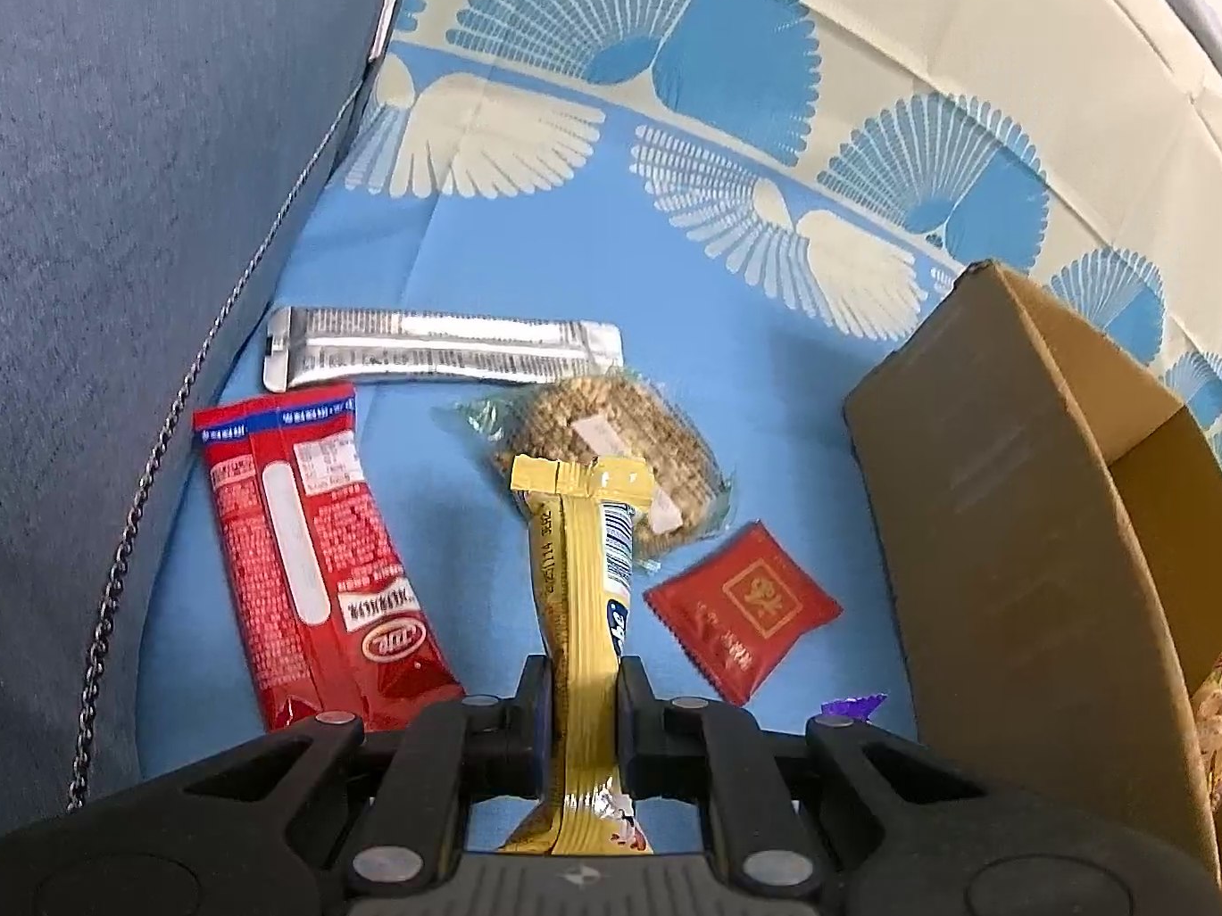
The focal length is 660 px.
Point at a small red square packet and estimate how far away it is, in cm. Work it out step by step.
Position in the image: (744, 608)
Endpoints: (697, 563), (785, 656)
Apparent size = √((785 - 697)² + (656 - 563)²) = 128 px
Physical size ≈ 5.2 cm
Distance = focal length · physical size / apparent size = 660 · 5.2 / 128 = 26.8 cm
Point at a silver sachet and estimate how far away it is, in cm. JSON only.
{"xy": [441, 350], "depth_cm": 27.1}
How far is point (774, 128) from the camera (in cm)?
43.3
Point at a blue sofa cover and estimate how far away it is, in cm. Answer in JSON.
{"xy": [463, 211], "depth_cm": 34.8}
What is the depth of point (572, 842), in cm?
12.8
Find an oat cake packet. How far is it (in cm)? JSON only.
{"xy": [606, 434], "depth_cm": 25.3}
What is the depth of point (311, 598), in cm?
19.9
